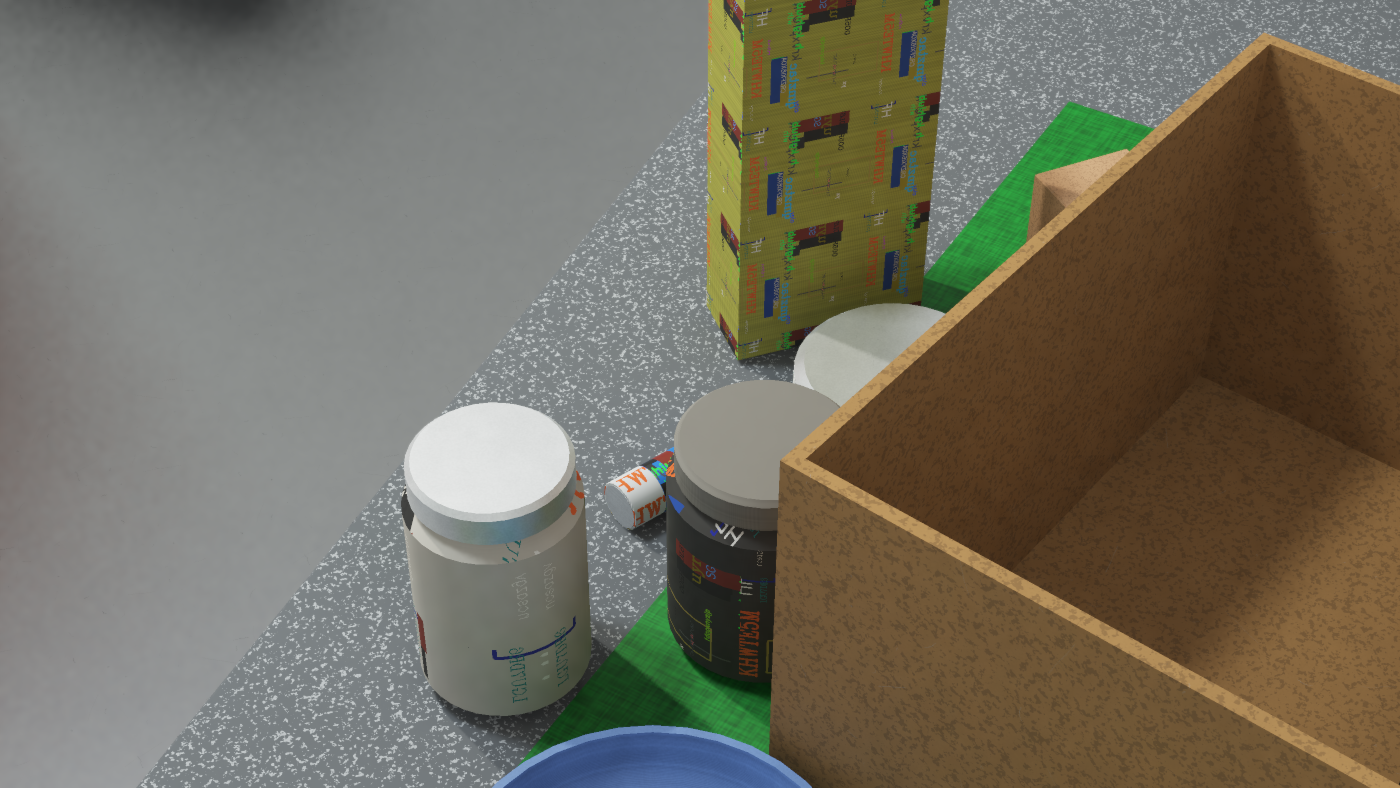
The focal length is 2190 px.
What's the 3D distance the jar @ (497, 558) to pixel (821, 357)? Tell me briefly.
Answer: approx 20.7 cm
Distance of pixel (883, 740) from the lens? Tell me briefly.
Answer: Around 70.0 cm.
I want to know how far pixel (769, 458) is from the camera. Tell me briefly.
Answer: 76.3 cm from the camera.
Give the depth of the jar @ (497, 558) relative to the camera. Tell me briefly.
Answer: 74.0 cm from the camera.
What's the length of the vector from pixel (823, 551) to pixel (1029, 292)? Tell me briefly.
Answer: My estimate is 13.3 cm.
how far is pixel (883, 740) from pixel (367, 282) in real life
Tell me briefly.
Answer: Around 133.5 cm.
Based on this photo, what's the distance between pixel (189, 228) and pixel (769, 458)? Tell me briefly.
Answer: About 136.9 cm.
